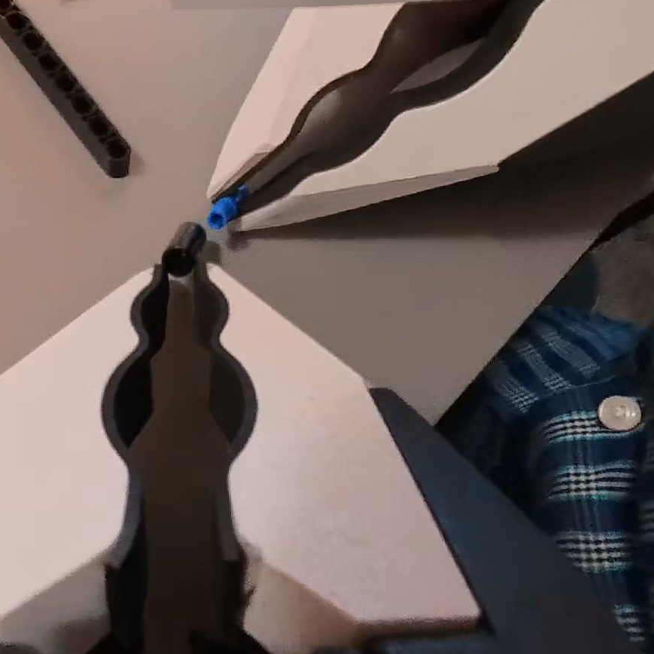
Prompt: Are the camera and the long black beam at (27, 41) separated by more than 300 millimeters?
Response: nope

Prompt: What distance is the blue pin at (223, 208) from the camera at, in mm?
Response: The camera sees the blue pin at (223, 208) at a depth of 149 millimeters.

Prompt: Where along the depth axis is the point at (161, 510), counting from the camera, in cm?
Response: The z-distance from the camera to the point at (161, 510) is 13.4 centimeters.

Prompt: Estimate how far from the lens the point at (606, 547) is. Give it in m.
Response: The point at (606, 547) sits 0.181 meters from the camera.

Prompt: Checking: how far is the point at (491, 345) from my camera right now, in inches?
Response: The range from the camera to the point at (491, 345) is 7.1 inches.

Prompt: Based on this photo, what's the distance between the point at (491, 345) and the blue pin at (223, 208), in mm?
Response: The direct distance between the point at (491, 345) and the blue pin at (223, 208) works out to 82 millimeters.

